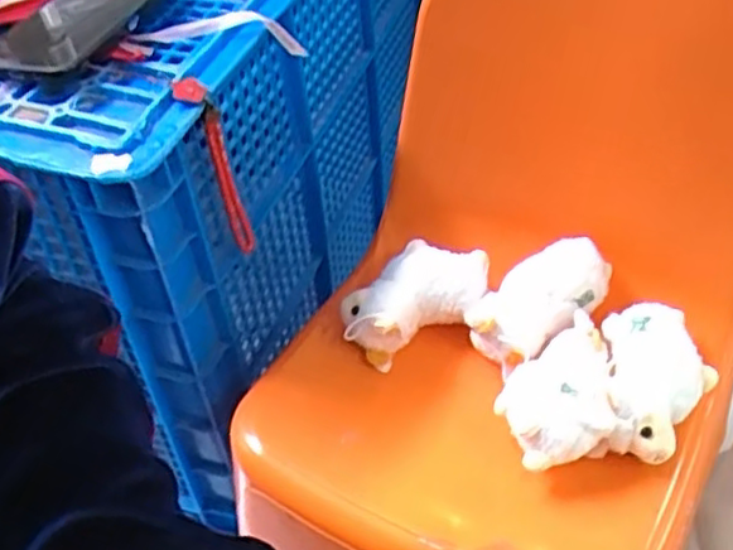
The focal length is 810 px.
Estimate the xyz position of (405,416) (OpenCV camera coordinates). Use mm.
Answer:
(31, 109, 621)

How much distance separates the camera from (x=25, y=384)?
31.9cm

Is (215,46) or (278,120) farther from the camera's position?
(278,120)

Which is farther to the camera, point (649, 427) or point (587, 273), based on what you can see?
point (587, 273)

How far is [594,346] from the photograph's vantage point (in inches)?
23.59

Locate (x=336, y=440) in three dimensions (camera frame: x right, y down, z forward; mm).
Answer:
(-21, 122, 600)

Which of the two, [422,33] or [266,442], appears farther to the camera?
[422,33]

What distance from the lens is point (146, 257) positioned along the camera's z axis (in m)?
0.573

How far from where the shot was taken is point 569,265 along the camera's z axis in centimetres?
62.1

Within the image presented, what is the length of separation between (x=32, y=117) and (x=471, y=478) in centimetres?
38.1

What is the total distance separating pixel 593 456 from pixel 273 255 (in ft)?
1.120

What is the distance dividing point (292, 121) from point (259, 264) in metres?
0.130

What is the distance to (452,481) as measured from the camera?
572 mm

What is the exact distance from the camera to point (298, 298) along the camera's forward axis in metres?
0.825

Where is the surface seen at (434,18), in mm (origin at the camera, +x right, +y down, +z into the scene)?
(58, -216, 675)

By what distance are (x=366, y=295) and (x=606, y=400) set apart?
0.205 m

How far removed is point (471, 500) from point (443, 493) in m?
0.020

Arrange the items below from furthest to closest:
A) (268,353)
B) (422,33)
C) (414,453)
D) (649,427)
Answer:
(268,353)
(422,33)
(414,453)
(649,427)

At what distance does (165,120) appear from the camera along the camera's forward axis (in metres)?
0.521

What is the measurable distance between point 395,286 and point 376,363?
64mm

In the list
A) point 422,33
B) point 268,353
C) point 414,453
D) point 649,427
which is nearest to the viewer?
point 649,427

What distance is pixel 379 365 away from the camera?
0.648 meters

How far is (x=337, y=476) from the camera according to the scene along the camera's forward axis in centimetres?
57.6
